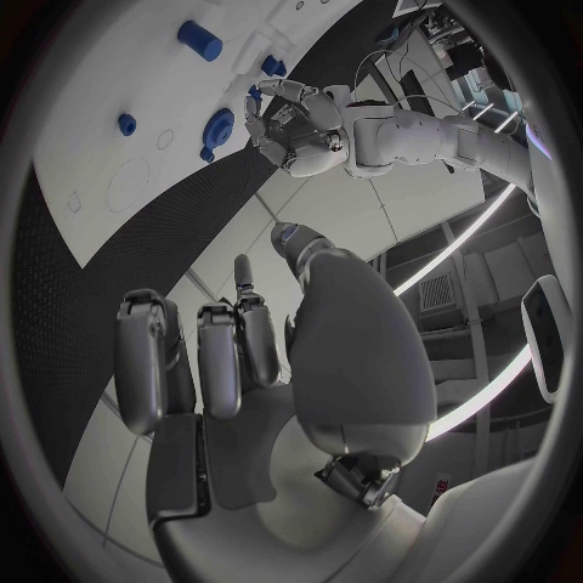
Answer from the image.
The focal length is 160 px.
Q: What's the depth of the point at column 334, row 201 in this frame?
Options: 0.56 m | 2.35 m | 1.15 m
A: 1.15 m
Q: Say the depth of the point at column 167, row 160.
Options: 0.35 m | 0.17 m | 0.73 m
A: 0.17 m
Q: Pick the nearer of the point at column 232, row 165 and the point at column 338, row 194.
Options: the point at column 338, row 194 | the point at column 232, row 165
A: the point at column 232, row 165
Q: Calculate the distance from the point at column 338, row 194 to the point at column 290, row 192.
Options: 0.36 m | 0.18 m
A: 0.36 m
